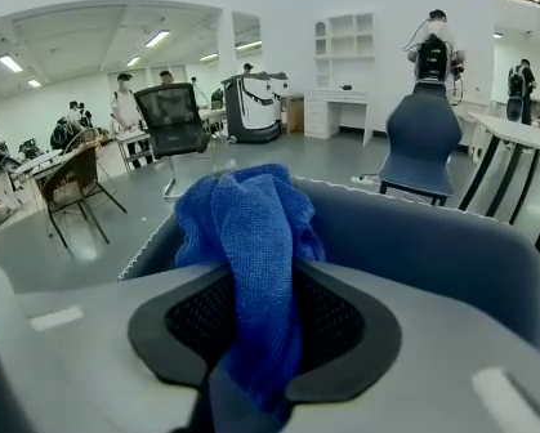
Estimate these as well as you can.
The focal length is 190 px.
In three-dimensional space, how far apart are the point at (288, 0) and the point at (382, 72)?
211.1 centimeters

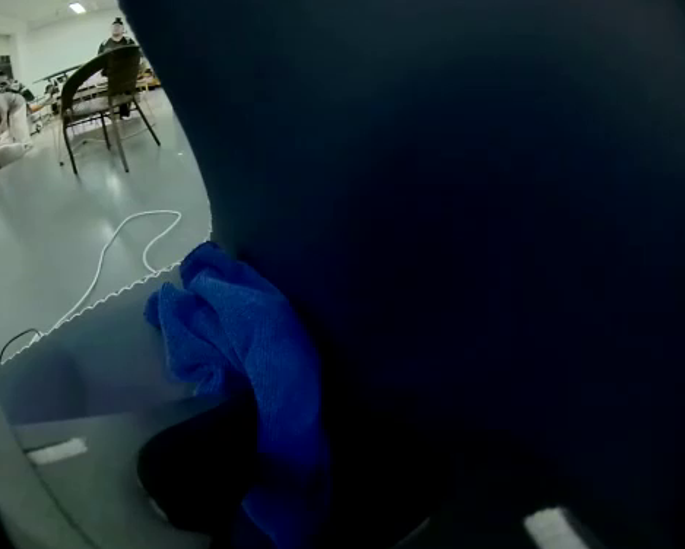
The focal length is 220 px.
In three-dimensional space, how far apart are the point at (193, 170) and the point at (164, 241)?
59.4 centimeters

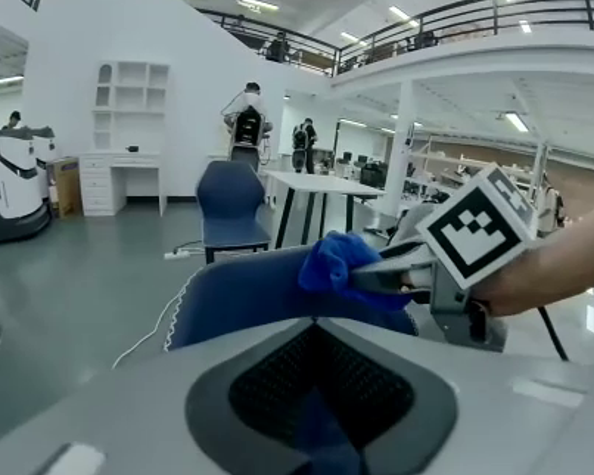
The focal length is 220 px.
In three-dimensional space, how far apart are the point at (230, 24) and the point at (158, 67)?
268.1 centimeters

